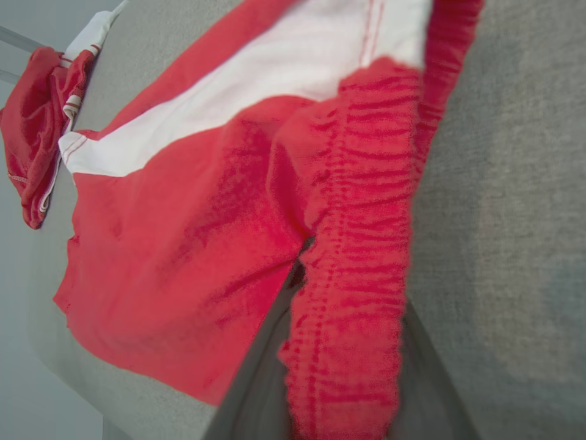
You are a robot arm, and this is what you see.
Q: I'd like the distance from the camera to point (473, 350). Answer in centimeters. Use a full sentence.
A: The distance from the camera to point (473, 350) is 7.4 centimeters.
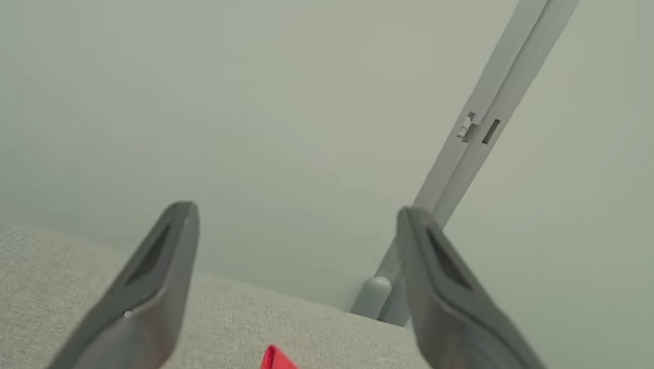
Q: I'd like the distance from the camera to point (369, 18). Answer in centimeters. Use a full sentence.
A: The distance from the camera to point (369, 18) is 55.1 centimeters.
